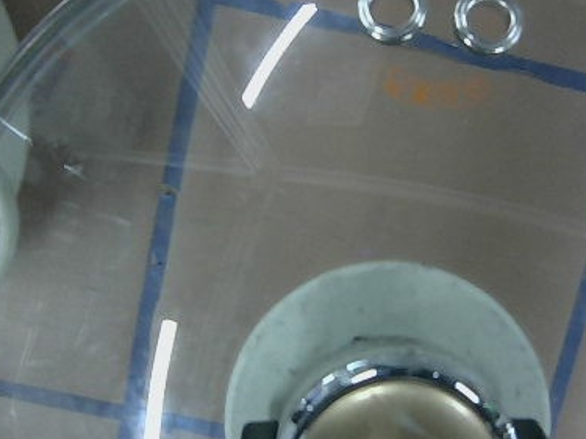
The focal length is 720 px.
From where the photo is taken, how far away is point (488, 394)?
136mm

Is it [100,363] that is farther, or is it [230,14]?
[100,363]

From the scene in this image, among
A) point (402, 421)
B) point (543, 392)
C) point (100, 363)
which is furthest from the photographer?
point (100, 363)

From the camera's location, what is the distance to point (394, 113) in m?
0.390

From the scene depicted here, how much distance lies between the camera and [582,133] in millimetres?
384

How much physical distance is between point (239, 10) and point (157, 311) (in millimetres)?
173

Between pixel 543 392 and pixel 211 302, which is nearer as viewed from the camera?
pixel 543 392

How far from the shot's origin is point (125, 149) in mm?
353

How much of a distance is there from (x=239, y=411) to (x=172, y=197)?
0.246 meters

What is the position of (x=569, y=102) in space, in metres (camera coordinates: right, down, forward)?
(0.149, -0.063, 0.379)

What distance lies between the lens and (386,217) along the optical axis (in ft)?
1.329

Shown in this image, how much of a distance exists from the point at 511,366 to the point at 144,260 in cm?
27.6

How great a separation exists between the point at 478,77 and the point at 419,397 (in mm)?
282

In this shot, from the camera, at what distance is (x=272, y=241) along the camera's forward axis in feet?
1.326

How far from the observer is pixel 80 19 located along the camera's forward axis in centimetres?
19.6

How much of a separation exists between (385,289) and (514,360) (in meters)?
0.033

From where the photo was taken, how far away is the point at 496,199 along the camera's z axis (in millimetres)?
403

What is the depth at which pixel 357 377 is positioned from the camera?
0.137 meters

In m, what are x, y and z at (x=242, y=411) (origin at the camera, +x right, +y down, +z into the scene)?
(-0.011, 0.043, 0.165)

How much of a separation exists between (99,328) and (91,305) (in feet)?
0.048

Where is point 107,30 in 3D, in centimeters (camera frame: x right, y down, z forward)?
(-5.2, -5.3, 20.5)

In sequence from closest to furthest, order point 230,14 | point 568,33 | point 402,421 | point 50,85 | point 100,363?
point 402,421
point 50,85
point 230,14
point 568,33
point 100,363

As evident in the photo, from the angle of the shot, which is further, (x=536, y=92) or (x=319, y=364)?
(x=536, y=92)
